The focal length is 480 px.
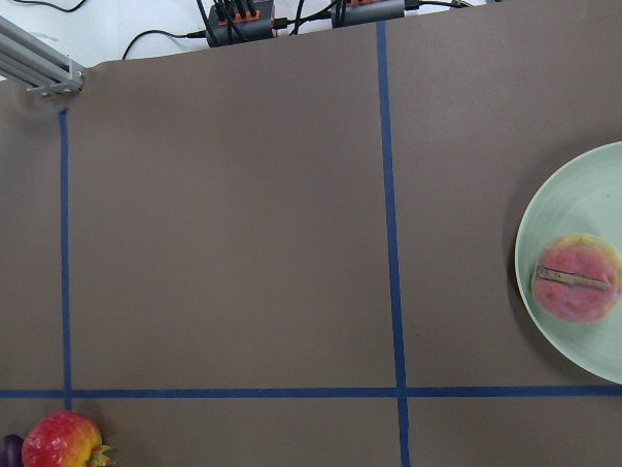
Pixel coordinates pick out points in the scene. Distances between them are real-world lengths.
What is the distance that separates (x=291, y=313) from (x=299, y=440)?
0.134 m

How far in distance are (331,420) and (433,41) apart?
16.48 inches

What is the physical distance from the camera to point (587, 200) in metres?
0.460

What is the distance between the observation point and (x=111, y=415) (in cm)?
55.5

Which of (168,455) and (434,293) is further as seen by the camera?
(168,455)

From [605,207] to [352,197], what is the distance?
24.7 cm

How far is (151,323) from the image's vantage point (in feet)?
1.820

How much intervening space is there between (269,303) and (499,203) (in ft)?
0.872

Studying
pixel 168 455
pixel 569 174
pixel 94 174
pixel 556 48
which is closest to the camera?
pixel 569 174

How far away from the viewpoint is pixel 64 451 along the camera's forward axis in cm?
49.5

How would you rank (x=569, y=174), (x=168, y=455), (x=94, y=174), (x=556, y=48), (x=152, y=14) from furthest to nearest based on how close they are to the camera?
(x=152, y=14) > (x=94, y=174) > (x=168, y=455) > (x=556, y=48) > (x=569, y=174)

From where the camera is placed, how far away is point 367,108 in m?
0.521

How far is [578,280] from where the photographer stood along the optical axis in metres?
0.398

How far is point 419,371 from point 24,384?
0.476m

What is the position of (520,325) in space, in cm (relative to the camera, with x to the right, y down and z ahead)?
(20.8, 9.1, 47.0)

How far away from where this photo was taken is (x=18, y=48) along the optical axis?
503 mm

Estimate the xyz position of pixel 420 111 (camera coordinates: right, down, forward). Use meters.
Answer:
(0.117, -0.130, 0.507)

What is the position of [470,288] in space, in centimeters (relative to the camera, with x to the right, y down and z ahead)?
(16.2, 5.6, 48.3)

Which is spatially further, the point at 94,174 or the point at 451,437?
the point at 94,174

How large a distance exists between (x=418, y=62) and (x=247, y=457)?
0.466 meters

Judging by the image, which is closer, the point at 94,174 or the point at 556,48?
the point at 556,48

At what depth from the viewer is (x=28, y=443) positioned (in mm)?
500

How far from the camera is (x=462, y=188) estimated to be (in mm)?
492
